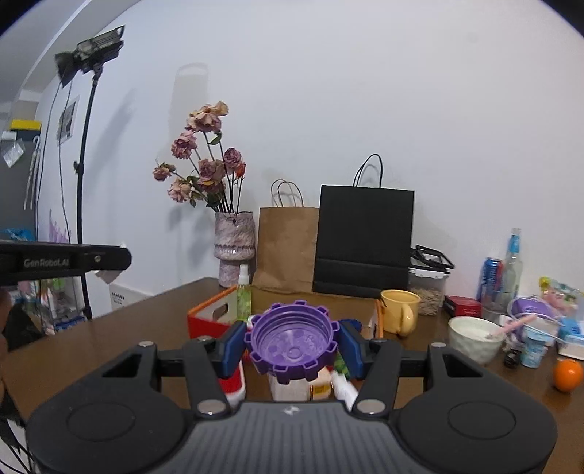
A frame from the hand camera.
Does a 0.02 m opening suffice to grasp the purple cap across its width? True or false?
False.
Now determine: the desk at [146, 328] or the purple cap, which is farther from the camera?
The desk.
